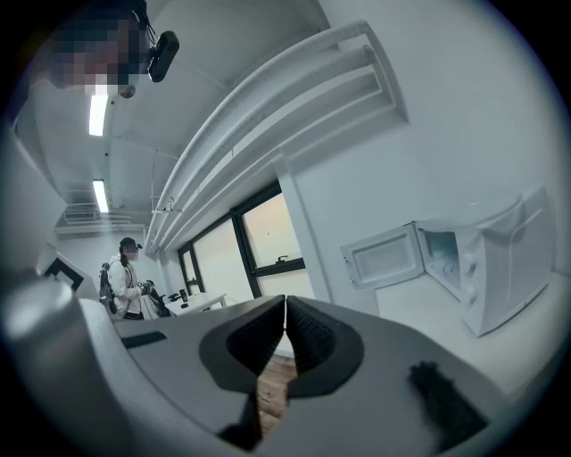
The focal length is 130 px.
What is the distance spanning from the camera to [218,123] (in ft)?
2.401

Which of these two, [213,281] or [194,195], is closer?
[194,195]

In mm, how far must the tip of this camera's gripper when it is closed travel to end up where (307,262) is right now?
861

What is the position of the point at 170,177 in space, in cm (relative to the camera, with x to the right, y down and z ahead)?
(-115.8, -52.3, 104.1)

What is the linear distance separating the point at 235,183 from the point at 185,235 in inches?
67.11

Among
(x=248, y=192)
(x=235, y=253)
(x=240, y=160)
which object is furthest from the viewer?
(x=235, y=253)

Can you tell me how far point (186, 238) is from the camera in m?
2.439

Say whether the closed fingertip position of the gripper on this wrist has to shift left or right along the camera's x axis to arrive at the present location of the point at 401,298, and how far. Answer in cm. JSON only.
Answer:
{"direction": "right", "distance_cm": 44.5}

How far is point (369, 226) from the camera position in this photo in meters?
0.754

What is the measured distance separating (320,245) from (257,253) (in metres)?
0.933

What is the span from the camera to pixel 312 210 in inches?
37.20

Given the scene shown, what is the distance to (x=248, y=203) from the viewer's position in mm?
1600

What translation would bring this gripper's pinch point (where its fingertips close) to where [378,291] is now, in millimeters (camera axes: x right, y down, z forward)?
(428, 232, 415)

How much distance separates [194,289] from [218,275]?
4.590 feet

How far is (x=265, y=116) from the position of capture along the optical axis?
80.5 centimetres

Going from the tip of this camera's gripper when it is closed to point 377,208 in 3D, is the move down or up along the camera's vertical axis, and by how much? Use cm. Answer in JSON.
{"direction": "up", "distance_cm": 18.3}

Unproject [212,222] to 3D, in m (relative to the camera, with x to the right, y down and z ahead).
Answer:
(-1.220, -0.116, 2.034)

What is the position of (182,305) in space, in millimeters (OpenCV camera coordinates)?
(-1179, 852, 1166)

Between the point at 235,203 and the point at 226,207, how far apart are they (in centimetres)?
14.8

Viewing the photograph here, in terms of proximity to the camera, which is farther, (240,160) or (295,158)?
(240,160)

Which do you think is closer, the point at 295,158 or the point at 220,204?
the point at 295,158

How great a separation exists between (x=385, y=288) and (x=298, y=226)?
65.5 cm

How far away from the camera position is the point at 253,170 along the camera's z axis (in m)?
1.167

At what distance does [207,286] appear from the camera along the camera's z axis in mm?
2382

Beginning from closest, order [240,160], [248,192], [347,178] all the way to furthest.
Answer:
[347,178] < [240,160] < [248,192]

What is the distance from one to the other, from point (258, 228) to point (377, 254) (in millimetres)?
1290

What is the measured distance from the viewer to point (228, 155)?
1174 millimetres
